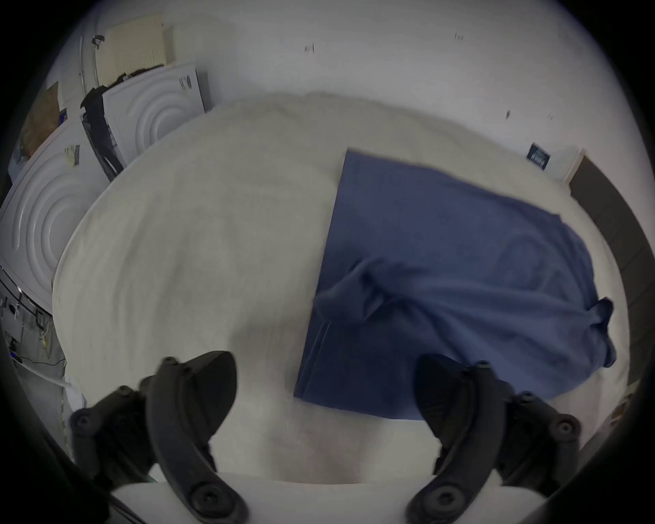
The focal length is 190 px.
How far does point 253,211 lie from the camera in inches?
7.71

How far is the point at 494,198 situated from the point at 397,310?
29.6cm

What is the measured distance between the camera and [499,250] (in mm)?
178

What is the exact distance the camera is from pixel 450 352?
122 mm

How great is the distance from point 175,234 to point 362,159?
269mm

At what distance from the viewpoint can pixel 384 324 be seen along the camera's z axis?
135 mm

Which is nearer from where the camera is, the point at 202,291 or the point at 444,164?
the point at 202,291

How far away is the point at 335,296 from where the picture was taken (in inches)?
5.65

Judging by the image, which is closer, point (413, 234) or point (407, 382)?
point (407, 382)

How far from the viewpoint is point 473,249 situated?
0.177 metres

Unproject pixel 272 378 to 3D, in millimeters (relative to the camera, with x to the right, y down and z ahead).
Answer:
(-38, 78, 114)

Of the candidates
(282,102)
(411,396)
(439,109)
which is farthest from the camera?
(439,109)

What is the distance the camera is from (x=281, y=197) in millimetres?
207

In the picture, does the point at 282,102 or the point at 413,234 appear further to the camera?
the point at 282,102

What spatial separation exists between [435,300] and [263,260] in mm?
151

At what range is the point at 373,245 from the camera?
174 mm

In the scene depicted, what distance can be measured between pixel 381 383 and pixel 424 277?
0.314 ft

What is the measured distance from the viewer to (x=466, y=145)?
386mm

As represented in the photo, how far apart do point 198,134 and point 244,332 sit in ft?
1.770

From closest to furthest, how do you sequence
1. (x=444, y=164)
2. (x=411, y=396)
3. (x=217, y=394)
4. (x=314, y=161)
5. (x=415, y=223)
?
1. (x=217, y=394)
2. (x=411, y=396)
3. (x=415, y=223)
4. (x=314, y=161)
5. (x=444, y=164)

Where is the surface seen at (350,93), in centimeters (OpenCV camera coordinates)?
(10.4, -78.9, 67.5)

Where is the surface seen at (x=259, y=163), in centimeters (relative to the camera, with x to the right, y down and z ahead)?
(-10.0, -14.5, 24.9)

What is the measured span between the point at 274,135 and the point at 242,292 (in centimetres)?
31.7
